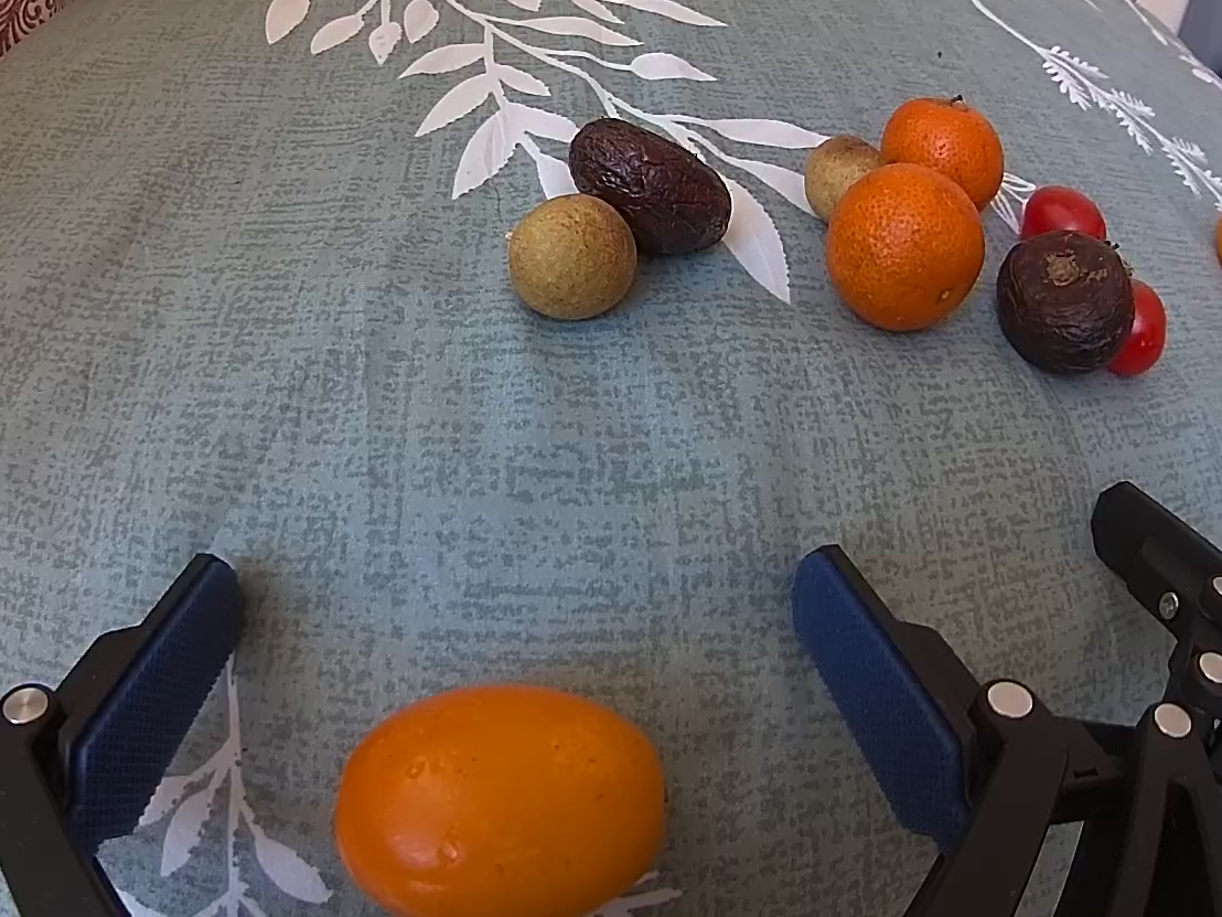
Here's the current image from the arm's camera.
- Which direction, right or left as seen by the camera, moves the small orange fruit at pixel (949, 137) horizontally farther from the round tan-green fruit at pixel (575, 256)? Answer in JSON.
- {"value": "right"}
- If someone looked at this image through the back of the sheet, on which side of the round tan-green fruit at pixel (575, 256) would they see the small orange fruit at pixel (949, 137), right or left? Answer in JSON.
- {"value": "left"}
